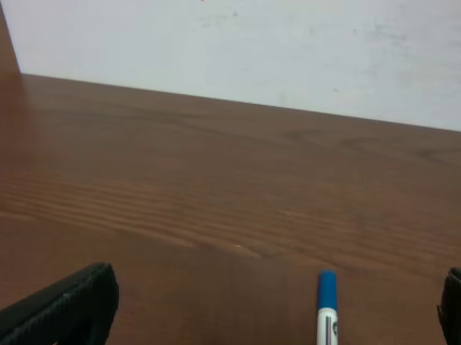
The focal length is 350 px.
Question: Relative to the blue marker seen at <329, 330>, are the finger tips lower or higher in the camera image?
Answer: Higher.

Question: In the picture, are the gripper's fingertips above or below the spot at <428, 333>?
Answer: Above.

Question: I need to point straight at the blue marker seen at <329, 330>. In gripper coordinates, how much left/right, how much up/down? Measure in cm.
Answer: Right: 3.8cm / down: 14.6cm.

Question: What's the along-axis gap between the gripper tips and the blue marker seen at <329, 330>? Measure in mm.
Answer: 99mm.

